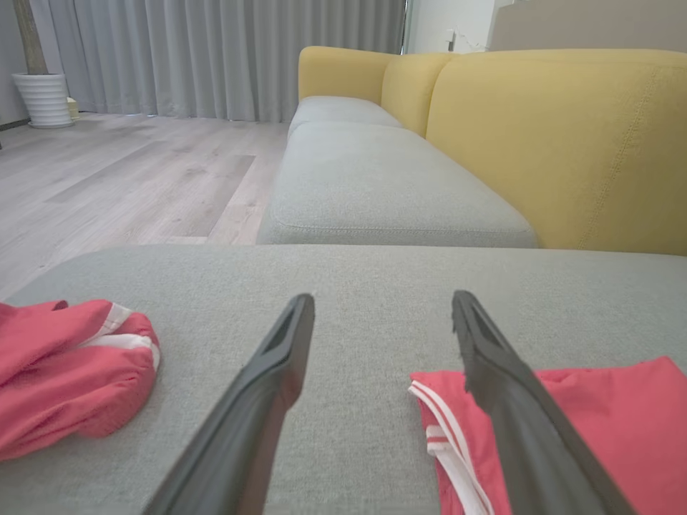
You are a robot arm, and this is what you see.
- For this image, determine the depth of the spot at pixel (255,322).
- Depth: 0.32 m.
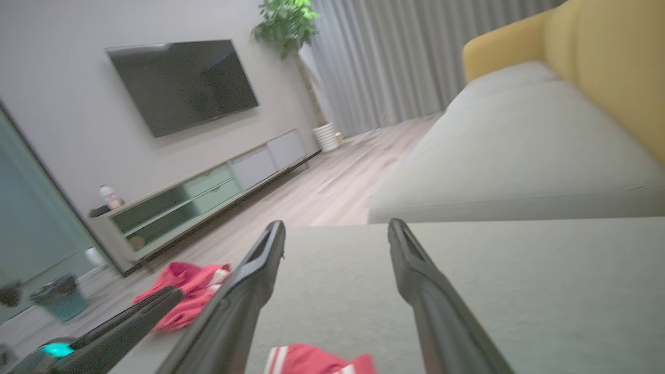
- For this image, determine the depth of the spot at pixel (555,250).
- Depth: 0.27 m.
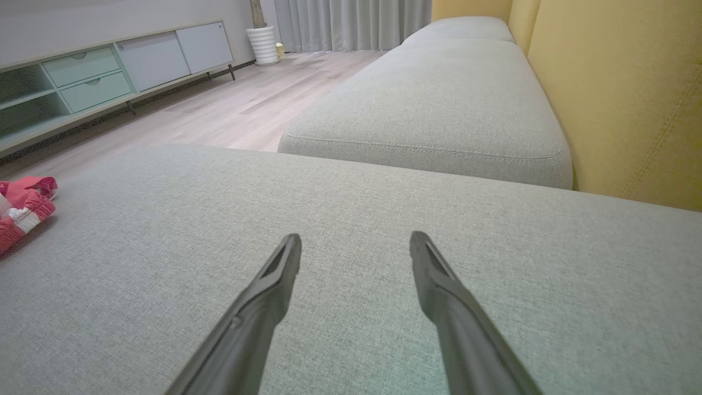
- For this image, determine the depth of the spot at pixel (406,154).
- Depth: 0.47 m.
